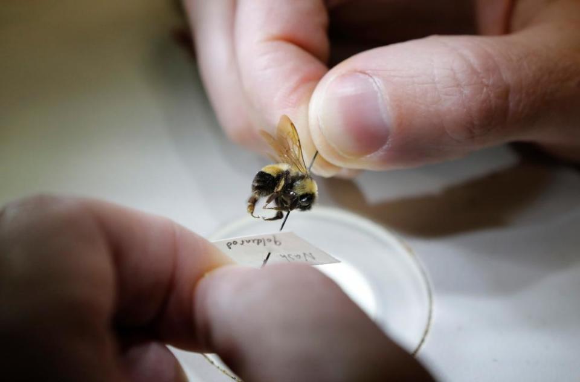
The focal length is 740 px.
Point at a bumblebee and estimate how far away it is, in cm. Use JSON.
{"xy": [284, 174], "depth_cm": 13.7}
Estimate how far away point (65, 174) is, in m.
0.184
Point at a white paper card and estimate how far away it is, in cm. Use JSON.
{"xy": [276, 248], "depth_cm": 12.2}
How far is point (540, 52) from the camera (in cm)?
14.0
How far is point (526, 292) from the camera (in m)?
0.153
